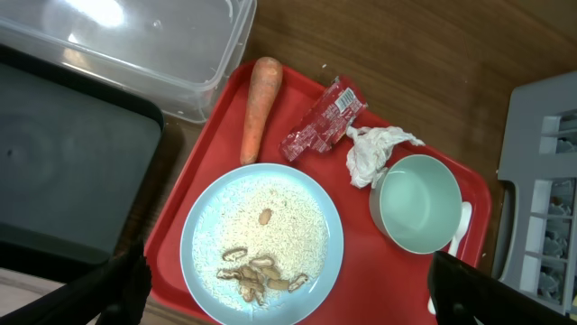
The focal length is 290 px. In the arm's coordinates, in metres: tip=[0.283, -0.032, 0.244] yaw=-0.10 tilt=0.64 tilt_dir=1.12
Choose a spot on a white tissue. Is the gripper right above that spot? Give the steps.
White tissue: at (375, 140)
Going straight down, the gripper lands at: (233, 221)
Error right in the picture ≈ 0.170 m
Error up in the picture ≈ 0.100 m
Picture right, in the arm's axes = (cos(yaw), sin(yaw)) = (cos(-0.10), sin(-0.10)) = (0.995, -0.100)
Picture up, in the arm's axes = (-sin(yaw), cos(yaw)) = (0.100, 0.995)
Move = error right × picture right + error up × picture up = 0.170 × (0.995, -0.100) + 0.100 × (0.100, 0.995) = (0.179, 0.083) m
New position = tip + move = (0.283, -0.032) + (0.179, 0.083) = (0.462, 0.051) m
Length of the move = √(0.179² + 0.083²) = 0.197 m
Lined up (within 0.02 m)? 0.197 ≥ 0.02, so no
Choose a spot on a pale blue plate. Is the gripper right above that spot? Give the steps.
Pale blue plate: at (297, 303)
Going straight down, the gripper lands at: (233, 221)
Error right in the picture ≈ 0.077 m
Error up in the picture ≈ -0.094 m
Picture right, in the arm's axes = (cos(yaw), sin(yaw)) = (cos(-0.10), sin(-0.10)) = (0.995, -0.100)
Picture up, in the arm's axes = (-sin(yaw), cos(yaw)) = (0.100, 0.995)
Move = error right × picture right + error up × picture up = 0.077 × (0.995, -0.100) + (-0.094) × (0.100, 0.995) = (0.067, -0.101) m
New position = tip + move = (0.283, -0.032) + (0.067, -0.101) = (0.350, -0.133) m
Length of the move = √(0.067² + (-0.101)²) = 0.121 m
Lined up (within 0.02 m)? 0.121 ≥ 0.02, so no
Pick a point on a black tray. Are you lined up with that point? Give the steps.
Black tray: at (81, 129)
Going straight down, the gripper lands at: (233, 221)
Error right in the picture ≈ -0.164 m
Error up in the picture ≈ 0.097 m
Picture right, in the arm's axes = (cos(yaw), sin(yaw)) = (cos(-0.10), sin(-0.10)) = (0.995, -0.100)
Picture up, in the arm's axes = (-sin(yaw), cos(yaw)) = (0.100, 0.995)
Move = error right × picture right + error up × picture up = -0.164 × (0.995, -0.100) + 0.097 × (0.100, 0.995) = (-0.153, 0.113) m
New position = tip + move = (0.283, -0.032) + (-0.153, 0.113) = (0.130, 0.081) m
Length of the move = √((-0.153)² + 0.113²) = 0.190 m
Lined up (within 0.02 m)? 0.190 ≥ 0.02, so no
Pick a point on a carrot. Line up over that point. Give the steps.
Carrot: at (267, 70)
Going straight down, the gripper lands at: (233, 221)
Error right in the picture ≈ 0.029 m
Error up in the picture ≈ 0.169 m
Picture right, in the arm's axes = (cos(yaw), sin(yaw)) = (cos(-0.10), sin(-0.10)) = (0.995, -0.100)
Picture up, in the arm's axes = (-sin(yaw), cos(yaw)) = (0.100, 0.995)
Move = error right × picture right + error up × picture up = 0.029 × (0.995, -0.100) + 0.169 × (0.100, 0.995) = (0.046, 0.165) m
New position = tip + move = (0.283, -0.032) + (0.046, 0.165) = (0.329, 0.133) m
Length of the move = √(0.046² + 0.165²) = 0.171 m
Lined up to begin with (within 0.02 m)? 0.171 ≥ 0.02, so no
